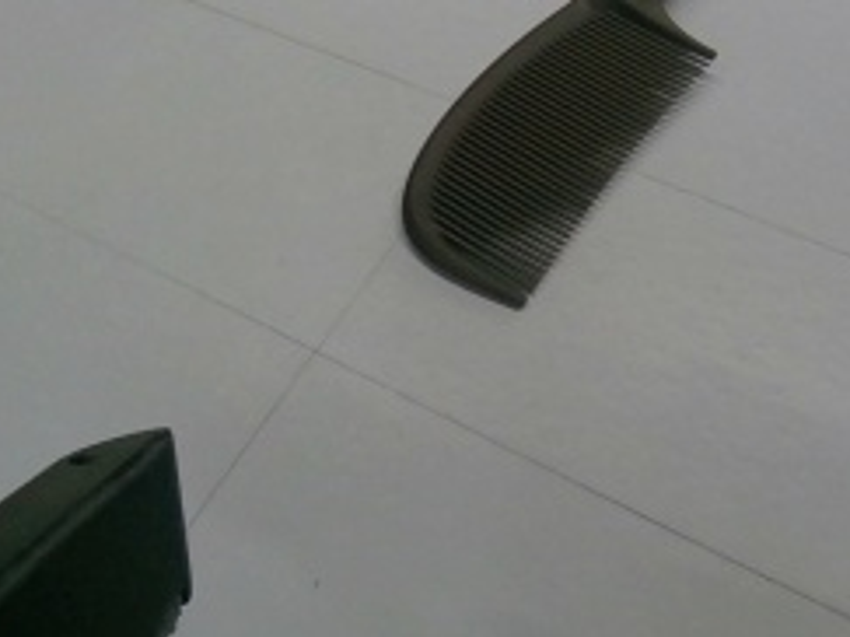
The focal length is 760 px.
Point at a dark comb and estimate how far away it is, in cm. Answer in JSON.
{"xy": [529, 145], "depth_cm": 21.8}
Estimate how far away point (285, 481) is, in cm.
18.4
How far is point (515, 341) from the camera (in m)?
0.198
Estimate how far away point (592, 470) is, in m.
0.183
